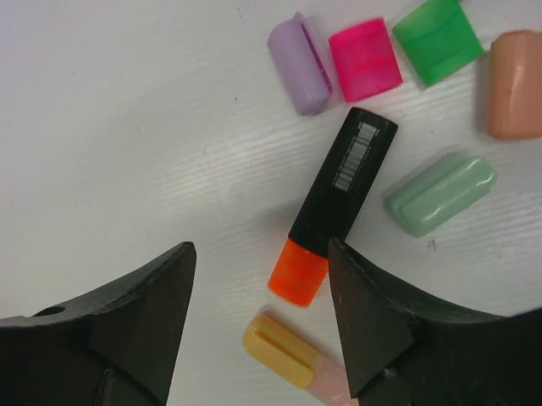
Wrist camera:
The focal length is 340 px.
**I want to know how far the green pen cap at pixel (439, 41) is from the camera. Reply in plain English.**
It's roughly 14 centimeters from the lens.

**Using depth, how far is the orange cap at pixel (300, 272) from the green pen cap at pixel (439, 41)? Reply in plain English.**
Best guess: 12 centimeters.

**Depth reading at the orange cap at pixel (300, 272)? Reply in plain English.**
Close to 17 centimeters.

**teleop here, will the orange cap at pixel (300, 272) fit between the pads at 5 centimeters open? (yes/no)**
Yes.

